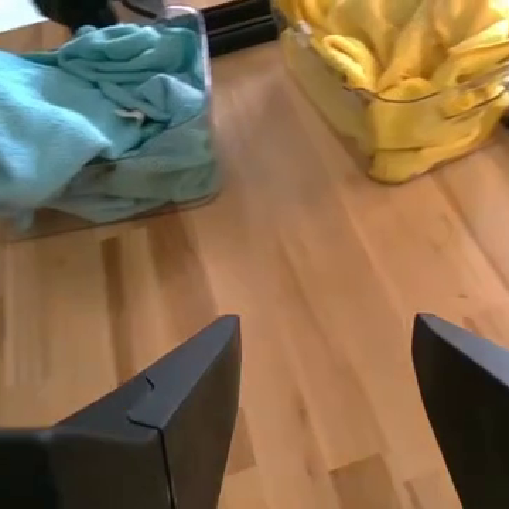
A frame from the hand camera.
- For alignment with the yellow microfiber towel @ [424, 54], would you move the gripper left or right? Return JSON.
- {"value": "right"}
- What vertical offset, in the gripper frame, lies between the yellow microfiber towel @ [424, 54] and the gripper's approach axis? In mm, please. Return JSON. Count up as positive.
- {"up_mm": 78}
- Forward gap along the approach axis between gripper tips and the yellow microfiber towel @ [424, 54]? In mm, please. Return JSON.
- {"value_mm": 294}
